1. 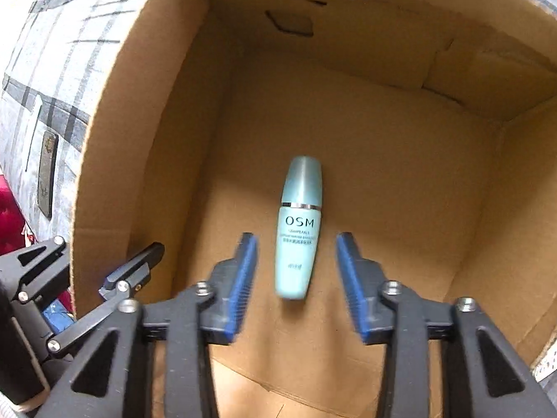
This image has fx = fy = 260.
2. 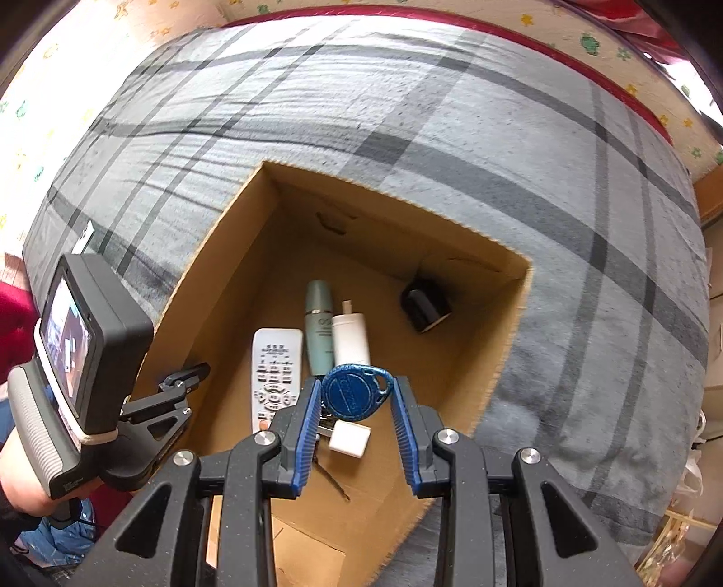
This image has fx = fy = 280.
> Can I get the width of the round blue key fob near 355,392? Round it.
3 centimetres
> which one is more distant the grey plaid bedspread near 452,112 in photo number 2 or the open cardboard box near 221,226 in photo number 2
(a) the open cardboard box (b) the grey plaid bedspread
b
